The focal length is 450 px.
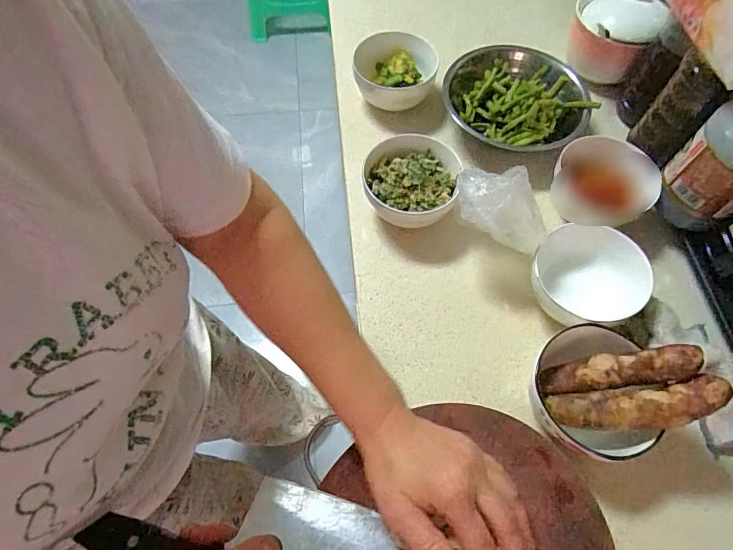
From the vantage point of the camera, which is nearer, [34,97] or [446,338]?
[34,97]

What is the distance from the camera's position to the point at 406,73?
1.926 ft

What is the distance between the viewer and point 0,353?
20.1cm

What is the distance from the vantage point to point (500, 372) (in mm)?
451

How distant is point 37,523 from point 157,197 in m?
0.182

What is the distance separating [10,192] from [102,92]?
0.063 meters

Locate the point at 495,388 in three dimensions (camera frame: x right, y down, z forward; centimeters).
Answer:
(13.0, 11.3, 44.3)

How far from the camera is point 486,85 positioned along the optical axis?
58.8 centimetres

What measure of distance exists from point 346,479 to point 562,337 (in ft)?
0.790

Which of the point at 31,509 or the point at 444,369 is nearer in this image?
the point at 31,509

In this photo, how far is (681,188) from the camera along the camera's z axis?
0.457 m

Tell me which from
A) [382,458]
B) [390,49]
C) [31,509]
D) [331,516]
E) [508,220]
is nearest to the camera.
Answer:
[31,509]

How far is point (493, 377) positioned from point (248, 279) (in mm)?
261

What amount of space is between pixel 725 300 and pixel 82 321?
583 millimetres

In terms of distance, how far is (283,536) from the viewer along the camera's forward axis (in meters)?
0.350

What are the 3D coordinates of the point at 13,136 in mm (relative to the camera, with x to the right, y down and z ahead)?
(-144, -57, 189)

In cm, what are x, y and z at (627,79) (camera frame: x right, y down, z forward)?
(35.5, -26.5, 58.5)

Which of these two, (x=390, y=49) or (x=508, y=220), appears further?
(x=390, y=49)

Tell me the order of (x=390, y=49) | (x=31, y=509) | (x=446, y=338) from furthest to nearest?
(x=390, y=49) → (x=446, y=338) → (x=31, y=509)

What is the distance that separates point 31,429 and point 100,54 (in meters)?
0.181

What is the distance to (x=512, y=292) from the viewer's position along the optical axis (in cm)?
48.5

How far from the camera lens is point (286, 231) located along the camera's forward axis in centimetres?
34.4

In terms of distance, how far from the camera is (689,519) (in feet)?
1.287
